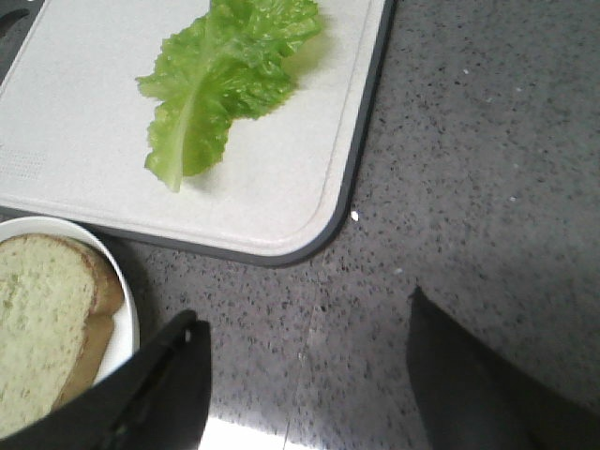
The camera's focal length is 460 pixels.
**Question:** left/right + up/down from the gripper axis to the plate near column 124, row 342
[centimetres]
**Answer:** Left: 10.3 cm, down: 9.2 cm.

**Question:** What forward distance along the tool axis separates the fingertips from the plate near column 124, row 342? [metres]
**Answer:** 0.126 m.

